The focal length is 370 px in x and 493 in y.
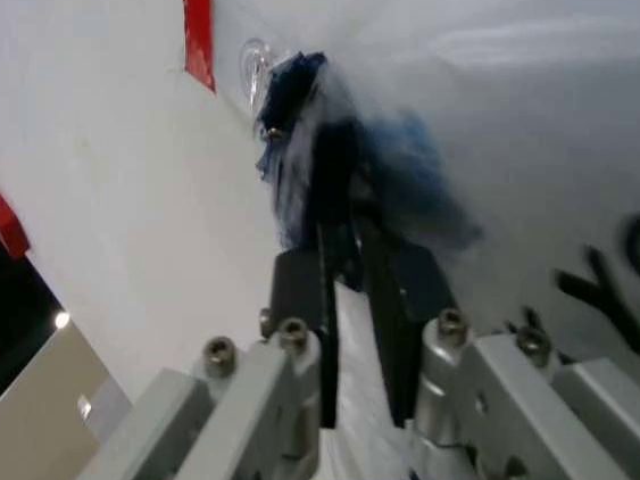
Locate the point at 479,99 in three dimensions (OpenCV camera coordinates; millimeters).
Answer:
(54, -36, 127)

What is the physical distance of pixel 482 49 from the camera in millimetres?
122

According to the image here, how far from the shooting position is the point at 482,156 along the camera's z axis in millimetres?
134

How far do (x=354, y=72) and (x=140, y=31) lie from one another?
16.9 centimetres

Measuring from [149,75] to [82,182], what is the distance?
230 millimetres

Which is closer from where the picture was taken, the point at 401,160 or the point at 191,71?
the point at 401,160

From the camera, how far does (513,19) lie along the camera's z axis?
114mm

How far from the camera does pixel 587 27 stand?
0.10 m

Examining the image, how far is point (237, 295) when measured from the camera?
297mm

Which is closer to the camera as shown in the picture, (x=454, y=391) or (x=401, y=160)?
(x=454, y=391)

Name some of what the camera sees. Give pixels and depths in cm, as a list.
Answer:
- hook [255, 67]: 18.6 cm

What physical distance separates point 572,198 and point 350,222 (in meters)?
0.07

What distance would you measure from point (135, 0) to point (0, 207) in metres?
0.72

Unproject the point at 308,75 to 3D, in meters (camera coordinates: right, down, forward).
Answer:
(-0.005, -0.050, 0.149)

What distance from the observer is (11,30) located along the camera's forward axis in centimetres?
37.3

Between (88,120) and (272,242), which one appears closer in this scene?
(272,242)

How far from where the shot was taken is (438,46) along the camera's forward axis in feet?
0.42

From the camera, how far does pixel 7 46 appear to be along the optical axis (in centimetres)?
40.0
